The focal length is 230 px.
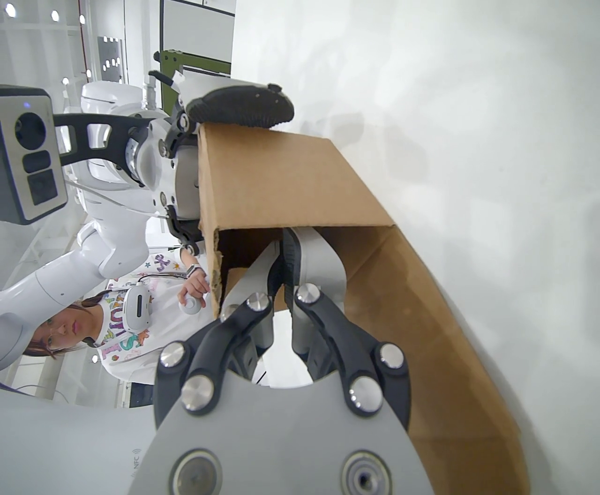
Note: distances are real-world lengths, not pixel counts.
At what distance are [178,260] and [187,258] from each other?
2.45 inches

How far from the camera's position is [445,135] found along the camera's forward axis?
0.08 m

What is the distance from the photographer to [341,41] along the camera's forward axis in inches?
5.41

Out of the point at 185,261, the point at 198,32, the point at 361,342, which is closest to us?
the point at 361,342

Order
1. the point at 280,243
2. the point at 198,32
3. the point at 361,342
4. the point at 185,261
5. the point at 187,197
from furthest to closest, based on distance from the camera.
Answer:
the point at 198,32
the point at 185,261
the point at 187,197
the point at 280,243
the point at 361,342

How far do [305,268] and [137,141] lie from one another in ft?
0.54

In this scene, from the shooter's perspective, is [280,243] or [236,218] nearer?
[236,218]

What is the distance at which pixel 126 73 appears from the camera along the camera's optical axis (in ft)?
13.06

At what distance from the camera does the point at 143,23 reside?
343.1 centimetres

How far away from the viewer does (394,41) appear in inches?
3.98

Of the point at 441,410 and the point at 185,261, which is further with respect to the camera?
the point at 185,261

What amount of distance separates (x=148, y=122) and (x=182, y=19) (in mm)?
1289

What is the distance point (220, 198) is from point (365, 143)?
3.33 inches

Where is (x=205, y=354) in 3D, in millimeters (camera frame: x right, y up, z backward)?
(-27, -36, -63)

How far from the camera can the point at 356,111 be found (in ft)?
0.43

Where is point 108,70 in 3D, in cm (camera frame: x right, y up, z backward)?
(-359.4, 304.2, -395.0)

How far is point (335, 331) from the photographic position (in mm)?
73

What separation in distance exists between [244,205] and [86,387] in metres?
5.11

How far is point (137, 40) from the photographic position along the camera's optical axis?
11.784 ft

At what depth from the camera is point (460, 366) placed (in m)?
0.08

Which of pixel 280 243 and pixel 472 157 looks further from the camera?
pixel 280 243

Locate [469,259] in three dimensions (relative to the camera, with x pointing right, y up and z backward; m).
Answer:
(0.061, -0.010, -0.077)
